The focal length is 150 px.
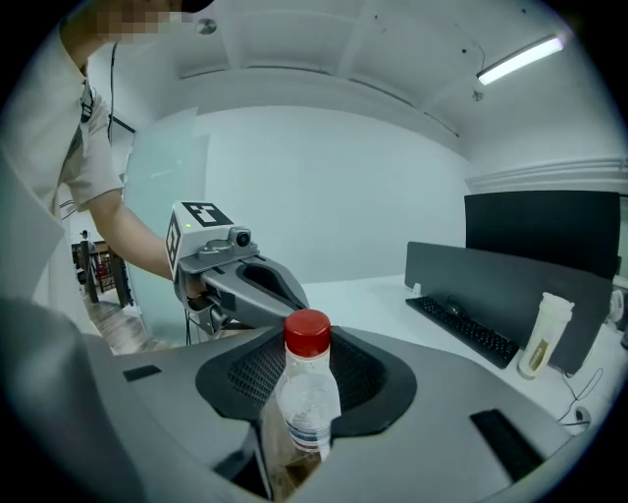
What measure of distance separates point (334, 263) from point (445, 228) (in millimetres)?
1840

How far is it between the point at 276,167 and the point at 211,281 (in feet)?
4.980

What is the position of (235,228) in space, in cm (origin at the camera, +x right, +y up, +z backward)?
(-9.7, 3.2, -17.5)

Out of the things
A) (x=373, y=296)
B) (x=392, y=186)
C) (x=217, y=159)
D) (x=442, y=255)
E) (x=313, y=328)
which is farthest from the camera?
(x=392, y=186)

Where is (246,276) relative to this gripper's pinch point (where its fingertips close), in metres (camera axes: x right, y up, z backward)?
(-0.070, 0.027, -0.059)

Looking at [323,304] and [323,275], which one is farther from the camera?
[323,275]

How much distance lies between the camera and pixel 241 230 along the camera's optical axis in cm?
17.7

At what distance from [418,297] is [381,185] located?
140.9 cm

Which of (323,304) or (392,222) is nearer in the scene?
(323,304)

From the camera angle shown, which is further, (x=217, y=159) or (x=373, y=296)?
(x=217, y=159)

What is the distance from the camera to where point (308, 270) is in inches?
60.22

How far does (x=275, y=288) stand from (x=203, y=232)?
0.100m

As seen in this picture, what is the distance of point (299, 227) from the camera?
1457 mm

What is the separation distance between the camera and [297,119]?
127.7cm

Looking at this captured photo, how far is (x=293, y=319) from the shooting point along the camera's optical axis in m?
0.103

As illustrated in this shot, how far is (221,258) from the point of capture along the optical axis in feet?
0.500

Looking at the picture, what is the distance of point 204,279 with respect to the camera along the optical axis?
0.416ft

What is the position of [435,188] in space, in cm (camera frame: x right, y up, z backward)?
(175.3, 94.1, -166.9)

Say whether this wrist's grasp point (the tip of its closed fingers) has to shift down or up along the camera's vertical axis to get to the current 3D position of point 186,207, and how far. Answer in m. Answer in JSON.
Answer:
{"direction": "up", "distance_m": 0.112}

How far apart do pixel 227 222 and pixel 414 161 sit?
2.367m

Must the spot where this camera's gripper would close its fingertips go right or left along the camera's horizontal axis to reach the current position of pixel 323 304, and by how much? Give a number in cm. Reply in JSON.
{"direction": "right", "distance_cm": 5.5}

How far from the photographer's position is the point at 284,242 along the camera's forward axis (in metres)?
1.454

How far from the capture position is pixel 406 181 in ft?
5.201

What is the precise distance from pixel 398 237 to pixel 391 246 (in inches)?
6.17

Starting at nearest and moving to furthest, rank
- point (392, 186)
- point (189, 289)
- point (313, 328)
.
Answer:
point (313, 328) → point (189, 289) → point (392, 186)

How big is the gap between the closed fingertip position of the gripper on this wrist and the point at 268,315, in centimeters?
2.9

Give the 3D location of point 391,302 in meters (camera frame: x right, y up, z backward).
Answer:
(0.349, -0.212, -0.600)
